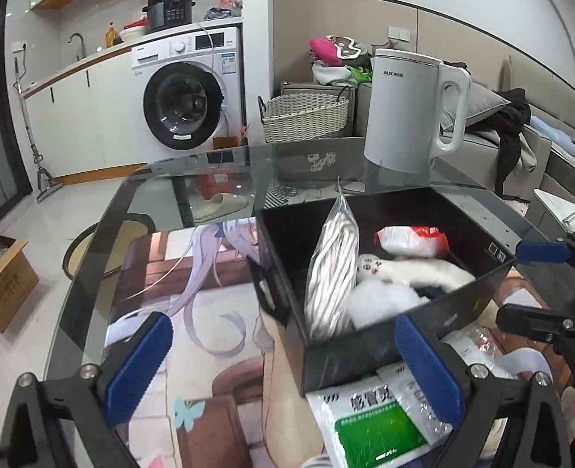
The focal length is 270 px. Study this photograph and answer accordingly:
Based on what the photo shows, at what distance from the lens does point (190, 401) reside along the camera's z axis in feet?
0.480

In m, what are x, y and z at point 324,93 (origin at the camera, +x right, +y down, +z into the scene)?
(0.212, -0.811, 1.372)

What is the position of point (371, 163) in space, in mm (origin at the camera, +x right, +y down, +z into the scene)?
(162, -137, 486)

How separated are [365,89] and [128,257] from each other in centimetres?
145.3

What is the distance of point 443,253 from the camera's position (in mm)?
200

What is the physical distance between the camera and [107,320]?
0.637ft

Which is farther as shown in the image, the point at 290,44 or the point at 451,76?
the point at 290,44

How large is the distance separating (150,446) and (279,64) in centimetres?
194.2

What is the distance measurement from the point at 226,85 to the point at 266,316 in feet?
4.253

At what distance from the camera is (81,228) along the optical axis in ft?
3.663

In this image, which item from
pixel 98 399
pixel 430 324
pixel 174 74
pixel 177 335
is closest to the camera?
pixel 98 399

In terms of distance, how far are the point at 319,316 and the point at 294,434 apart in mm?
82

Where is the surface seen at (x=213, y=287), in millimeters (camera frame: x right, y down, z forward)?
(-67, 49, 233)

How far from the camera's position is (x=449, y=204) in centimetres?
21.2

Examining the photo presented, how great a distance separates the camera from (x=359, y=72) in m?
1.314

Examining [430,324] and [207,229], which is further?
[207,229]

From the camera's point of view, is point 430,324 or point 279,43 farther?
point 279,43

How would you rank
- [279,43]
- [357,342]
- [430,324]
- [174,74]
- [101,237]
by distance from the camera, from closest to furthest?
[357,342], [430,324], [101,237], [174,74], [279,43]

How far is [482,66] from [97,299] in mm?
2556

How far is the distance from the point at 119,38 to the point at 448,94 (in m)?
2.023

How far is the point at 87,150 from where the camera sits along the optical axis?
1.410 m

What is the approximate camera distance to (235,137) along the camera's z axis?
131.6cm

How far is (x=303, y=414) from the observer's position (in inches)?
5.62
